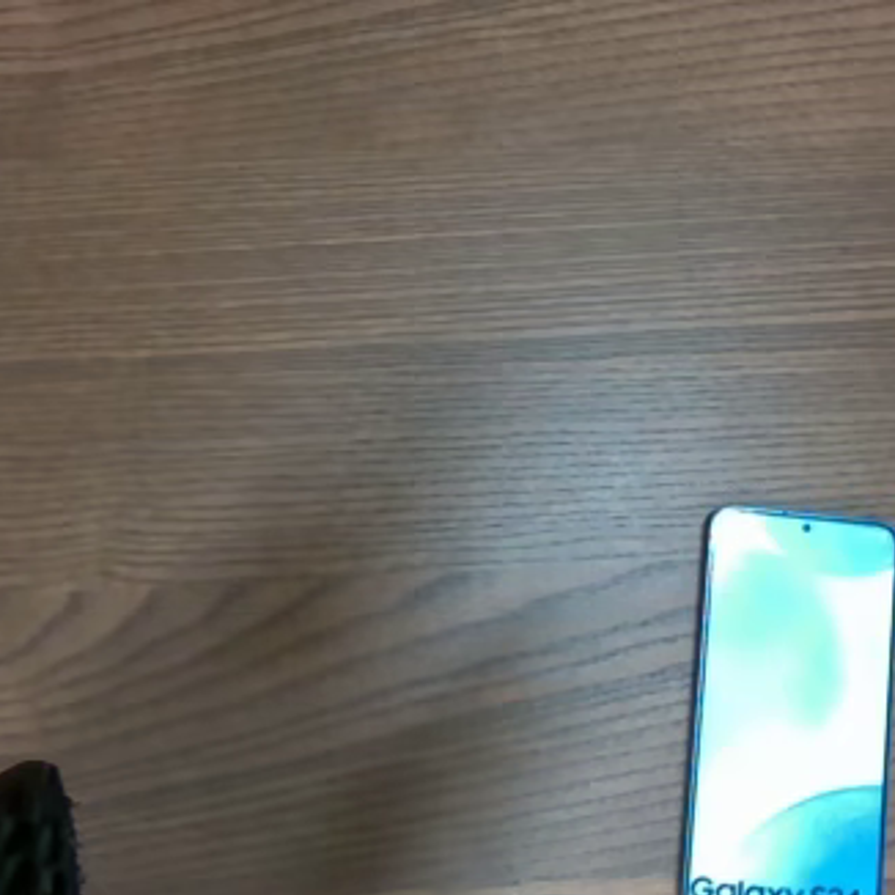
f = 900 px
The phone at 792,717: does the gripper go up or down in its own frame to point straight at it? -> Move the gripper down.
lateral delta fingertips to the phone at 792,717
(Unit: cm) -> My estimate is 11 centimeters right.
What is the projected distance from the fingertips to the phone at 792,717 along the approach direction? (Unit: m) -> Something like 0.20 meters.
